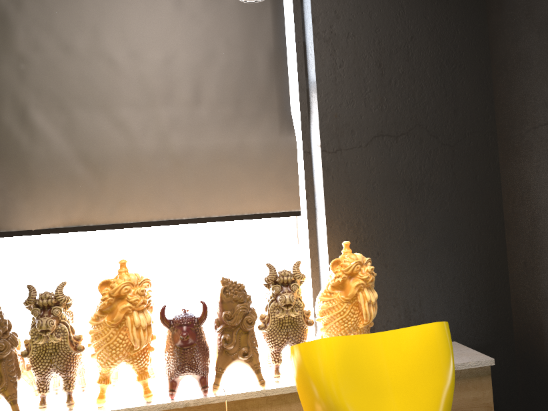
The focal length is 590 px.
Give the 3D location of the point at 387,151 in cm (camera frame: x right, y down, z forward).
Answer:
(65, -31, 338)

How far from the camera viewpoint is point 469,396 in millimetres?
3046

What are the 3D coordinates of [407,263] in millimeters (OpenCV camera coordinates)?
(763, 329, 3402)

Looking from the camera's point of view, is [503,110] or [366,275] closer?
[366,275]

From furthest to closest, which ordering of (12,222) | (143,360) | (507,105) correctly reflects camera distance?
(507,105) > (12,222) > (143,360)

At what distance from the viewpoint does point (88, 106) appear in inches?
128

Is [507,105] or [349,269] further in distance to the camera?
[507,105]

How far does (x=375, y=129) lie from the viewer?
337 centimetres

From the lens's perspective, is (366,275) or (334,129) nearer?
(366,275)

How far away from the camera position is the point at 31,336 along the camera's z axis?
2.62m

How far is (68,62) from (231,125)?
0.96 metres

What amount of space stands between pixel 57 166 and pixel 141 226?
0.56m

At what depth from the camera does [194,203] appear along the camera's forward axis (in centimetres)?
338

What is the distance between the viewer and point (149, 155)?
3.32 metres

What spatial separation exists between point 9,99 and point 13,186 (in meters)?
0.47

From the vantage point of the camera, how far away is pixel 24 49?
10.4 ft

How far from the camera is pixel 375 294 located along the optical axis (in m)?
2.87

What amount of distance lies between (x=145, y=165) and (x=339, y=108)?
114cm

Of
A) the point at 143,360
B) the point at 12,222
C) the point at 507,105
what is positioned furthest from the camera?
the point at 507,105

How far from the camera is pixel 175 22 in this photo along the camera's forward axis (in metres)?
3.36

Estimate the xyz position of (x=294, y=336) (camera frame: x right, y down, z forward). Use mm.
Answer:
(98, 626, 2869)

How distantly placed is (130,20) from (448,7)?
1876mm

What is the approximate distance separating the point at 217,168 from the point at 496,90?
5.68 ft
